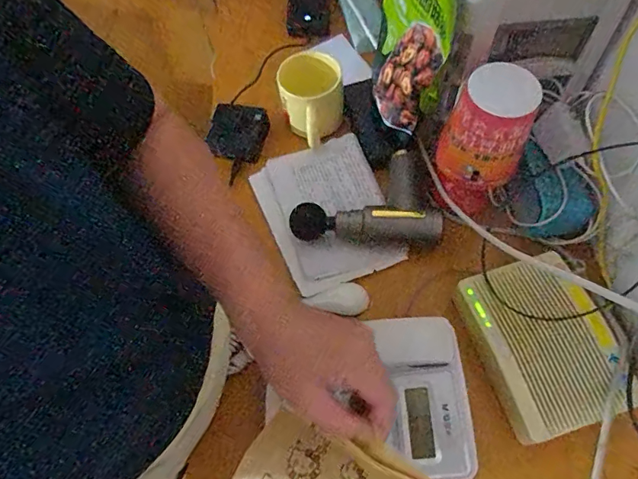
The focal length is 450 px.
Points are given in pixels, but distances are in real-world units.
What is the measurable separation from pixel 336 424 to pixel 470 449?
180mm

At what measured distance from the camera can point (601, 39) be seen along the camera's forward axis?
1.526 ft

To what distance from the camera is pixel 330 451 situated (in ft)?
1.073

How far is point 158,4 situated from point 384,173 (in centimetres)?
78.9

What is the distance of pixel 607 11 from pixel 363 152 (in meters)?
0.317

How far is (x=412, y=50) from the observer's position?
0.542 meters

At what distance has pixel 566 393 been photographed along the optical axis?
42.8 cm

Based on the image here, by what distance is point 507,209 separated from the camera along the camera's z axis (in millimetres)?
536

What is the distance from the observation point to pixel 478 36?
1.474ft

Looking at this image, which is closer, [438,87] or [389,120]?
[438,87]

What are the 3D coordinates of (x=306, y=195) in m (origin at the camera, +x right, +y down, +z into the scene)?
(-0.016, -0.059, 0.608)

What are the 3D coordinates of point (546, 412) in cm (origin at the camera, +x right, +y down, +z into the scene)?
(22.3, 16.9, 42.0)

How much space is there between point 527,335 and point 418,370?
12.4 cm

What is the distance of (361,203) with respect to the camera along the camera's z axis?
58.7cm

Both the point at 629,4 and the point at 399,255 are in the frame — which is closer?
the point at 629,4

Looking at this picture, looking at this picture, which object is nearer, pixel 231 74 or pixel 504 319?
pixel 504 319

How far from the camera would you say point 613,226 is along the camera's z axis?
0.484m

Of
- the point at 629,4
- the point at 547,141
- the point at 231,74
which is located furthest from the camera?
the point at 231,74

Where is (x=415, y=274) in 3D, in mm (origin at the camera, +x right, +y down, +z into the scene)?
(123, 45, 557)

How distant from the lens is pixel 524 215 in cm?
52.3

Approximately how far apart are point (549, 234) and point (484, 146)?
161 mm

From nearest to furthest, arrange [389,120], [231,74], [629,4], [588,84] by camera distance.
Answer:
[629,4]
[588,84]
[389,120]
[231,74]

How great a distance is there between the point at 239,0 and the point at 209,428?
36.10 inches
